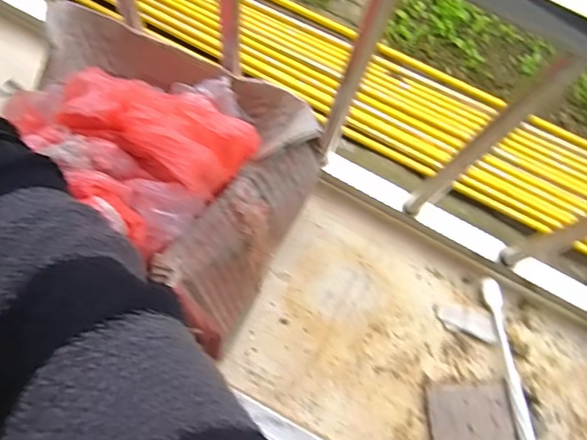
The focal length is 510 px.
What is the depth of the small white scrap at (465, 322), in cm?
47.7
